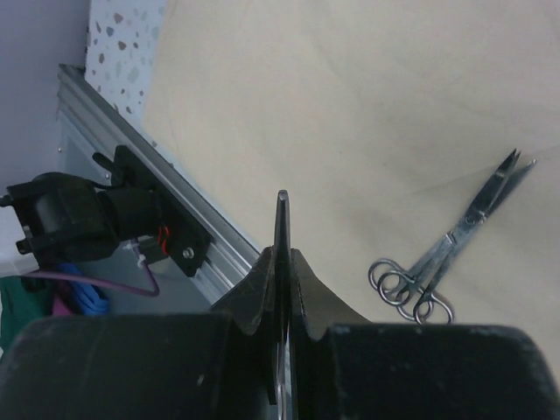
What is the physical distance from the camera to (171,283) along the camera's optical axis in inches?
18.18

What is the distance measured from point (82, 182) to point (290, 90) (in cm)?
23.0

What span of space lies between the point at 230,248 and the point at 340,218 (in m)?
0.144

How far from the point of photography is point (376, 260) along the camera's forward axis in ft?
0.862

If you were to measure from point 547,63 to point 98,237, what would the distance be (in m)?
0.377

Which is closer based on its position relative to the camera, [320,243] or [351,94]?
[351,94]

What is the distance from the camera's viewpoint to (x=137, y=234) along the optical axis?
398mm

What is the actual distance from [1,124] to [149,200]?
1.056ft

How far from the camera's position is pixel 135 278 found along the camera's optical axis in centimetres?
52.7

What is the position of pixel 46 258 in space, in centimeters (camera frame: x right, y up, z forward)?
(-22.0, -4.0, 31.1)

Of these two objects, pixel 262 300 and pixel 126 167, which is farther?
pixel 126 167

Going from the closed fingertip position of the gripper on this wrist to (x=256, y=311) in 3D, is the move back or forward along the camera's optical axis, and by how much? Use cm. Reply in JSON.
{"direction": "back", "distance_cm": 7.0}

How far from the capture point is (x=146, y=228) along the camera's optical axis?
405 mm

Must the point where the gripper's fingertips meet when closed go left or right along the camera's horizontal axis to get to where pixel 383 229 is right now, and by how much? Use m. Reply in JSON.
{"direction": "right", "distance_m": 0.073}

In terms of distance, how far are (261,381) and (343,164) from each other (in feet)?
0.722

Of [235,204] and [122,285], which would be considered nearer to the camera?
[235,204]

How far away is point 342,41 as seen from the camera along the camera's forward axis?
0.795 ft

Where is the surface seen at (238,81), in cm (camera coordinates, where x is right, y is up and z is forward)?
(-4.4, 12.1, 31.2)

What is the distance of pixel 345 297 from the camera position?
28.9cm

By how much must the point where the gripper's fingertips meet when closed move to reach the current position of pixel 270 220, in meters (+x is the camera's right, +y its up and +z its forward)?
(-0.014, 0.013, 0.173)

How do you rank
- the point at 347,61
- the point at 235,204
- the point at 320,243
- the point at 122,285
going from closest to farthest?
the point at 347,61, the point at 320,243, the point at 235,204, the point at 122,285

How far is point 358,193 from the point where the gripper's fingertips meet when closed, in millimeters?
129

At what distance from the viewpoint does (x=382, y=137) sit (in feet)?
0.786

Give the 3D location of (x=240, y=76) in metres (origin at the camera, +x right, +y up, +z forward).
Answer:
(-0.042, 0.125, 0.309)

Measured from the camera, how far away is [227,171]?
1.135ft

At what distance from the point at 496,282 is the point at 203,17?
33.0 centimetres

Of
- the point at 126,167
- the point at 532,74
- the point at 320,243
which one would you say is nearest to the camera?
the point at 532,74
